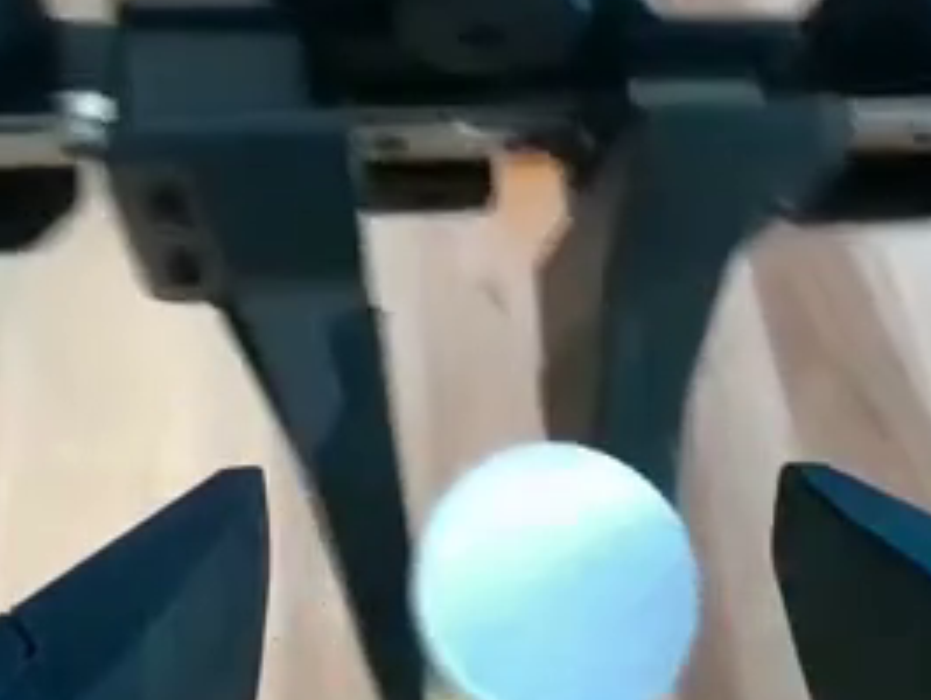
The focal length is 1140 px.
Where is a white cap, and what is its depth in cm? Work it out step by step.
Location: (554, 572)
Edges: (429, 526), (688, 656)
Size in pixels = √((688 − 429)² + (656 − 526)²) = 290 px
True size ≈ 2.5 cm
Distance = focal length × true size / size in pixels = 1140 × 2.5 / 290 = 9.8 cm
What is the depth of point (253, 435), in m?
0.32
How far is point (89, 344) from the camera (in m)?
0.34
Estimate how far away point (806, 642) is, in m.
0.10
